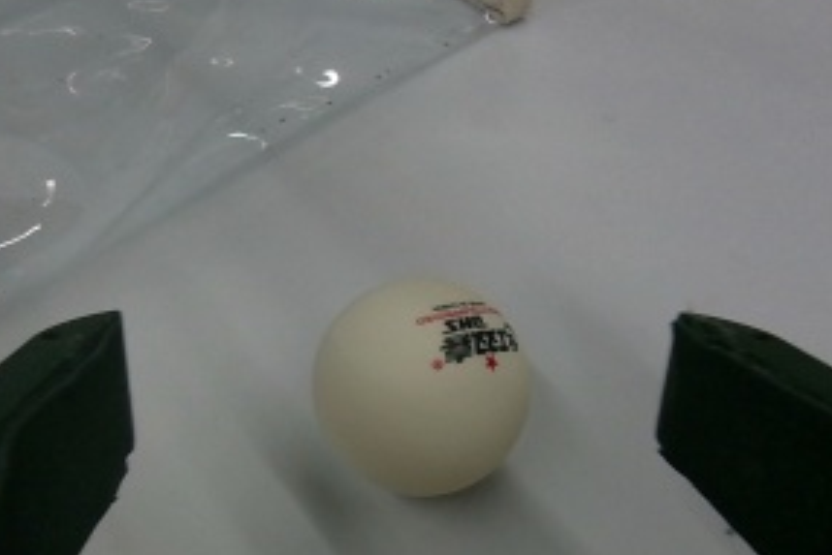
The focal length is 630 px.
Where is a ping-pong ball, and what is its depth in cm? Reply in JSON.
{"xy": [423, 370], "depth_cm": 10.0}
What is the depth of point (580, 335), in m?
0.14
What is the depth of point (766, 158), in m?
0.17
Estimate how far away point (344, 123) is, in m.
0.18
